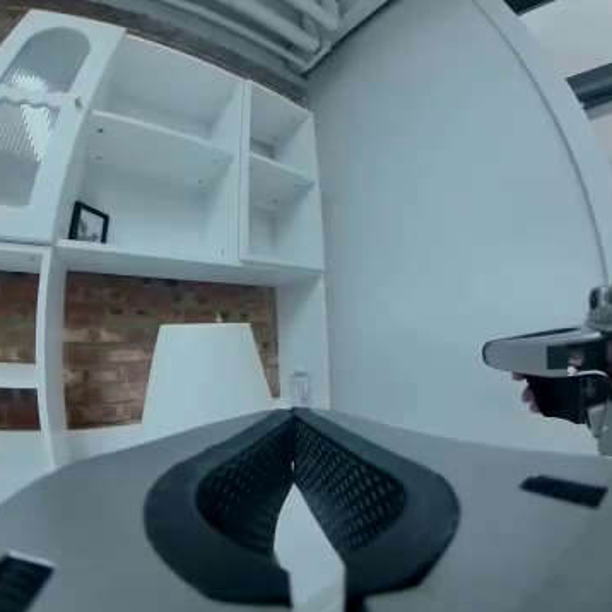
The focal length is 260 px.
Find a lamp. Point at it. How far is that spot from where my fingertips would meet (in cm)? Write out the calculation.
Where the fingertips would meet: pixel (300, 394), depth: about 11.0 cm
Lamp: pixel (204, 375), depth: about 32.9 cm
Forward = object depth - fingertip depth = 32.9 - 11.0 = 21.9 cm
Right of the fingertips: about -11.4 cm
Down from the fingertips: about 8.2 cm
Total distance = sqrt(forward^2 + right^2 + down^2) = sqrt(21.9^2 + (-11.4)^2 + 8.2^2) = 26.0 cm
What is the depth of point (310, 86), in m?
1.398
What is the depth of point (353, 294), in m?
1.067
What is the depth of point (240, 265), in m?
0.620
